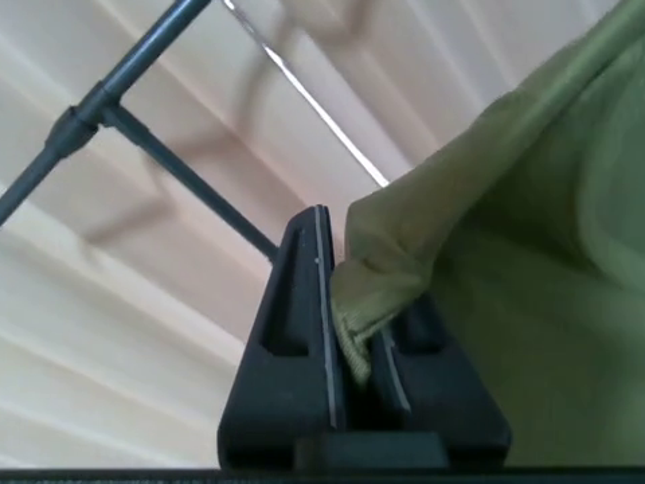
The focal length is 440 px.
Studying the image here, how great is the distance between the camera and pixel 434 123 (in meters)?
0.758

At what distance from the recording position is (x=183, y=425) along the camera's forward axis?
0.996m

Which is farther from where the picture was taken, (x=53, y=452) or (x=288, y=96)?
(x=53, y=452)

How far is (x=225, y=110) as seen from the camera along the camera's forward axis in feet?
2.182

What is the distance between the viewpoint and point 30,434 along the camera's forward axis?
3.024 feet

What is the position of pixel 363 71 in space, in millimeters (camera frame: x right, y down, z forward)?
(63, -268, 699)

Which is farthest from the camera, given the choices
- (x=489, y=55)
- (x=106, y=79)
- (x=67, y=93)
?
(x=489, y=55)

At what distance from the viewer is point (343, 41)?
2.212 feet

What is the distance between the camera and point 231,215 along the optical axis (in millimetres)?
541

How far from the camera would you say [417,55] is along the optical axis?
2.268ft

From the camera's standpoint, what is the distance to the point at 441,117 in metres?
0.757

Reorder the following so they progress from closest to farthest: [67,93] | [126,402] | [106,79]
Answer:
[106,79] → [67,93] → [126,402]

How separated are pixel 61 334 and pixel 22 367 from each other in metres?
0.124

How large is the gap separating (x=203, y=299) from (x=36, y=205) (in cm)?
30.8

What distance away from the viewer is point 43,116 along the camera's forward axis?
1.932 ft

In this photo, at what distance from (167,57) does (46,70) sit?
15.4cm

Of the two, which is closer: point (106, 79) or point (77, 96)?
point (106, 79)

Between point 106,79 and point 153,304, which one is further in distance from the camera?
point 153,304

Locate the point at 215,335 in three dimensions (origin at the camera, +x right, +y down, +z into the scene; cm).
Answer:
(-20.9, 18.1, 85.5)

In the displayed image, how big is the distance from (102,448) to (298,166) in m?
0.801

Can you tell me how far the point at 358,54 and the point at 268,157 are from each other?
0.214 m

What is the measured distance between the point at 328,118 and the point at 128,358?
594mm

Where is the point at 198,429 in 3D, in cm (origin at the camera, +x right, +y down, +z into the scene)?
(-28.7, 43.2, 100.9)
